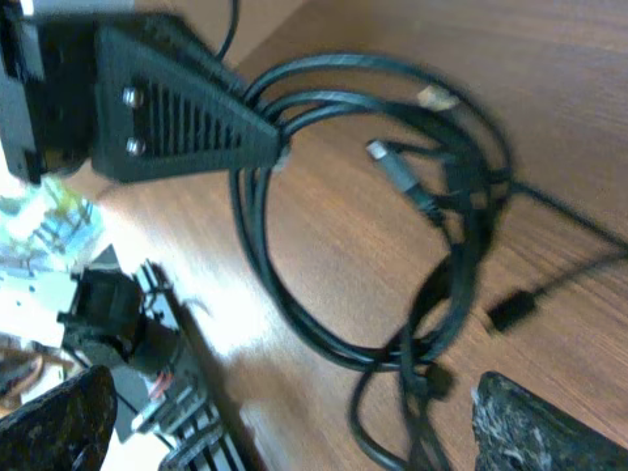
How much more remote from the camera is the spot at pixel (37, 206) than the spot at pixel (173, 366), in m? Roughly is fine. 1.82
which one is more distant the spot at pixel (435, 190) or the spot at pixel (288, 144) spot at pixel (435, 190)
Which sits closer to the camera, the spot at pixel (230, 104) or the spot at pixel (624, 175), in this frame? spot at pixel (230, 104)
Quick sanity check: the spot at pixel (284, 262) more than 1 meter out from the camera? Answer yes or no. No.
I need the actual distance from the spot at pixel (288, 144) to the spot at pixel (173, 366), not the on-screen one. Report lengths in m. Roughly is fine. 0.41
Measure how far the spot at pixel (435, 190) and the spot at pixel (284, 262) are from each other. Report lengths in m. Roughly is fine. 0.21
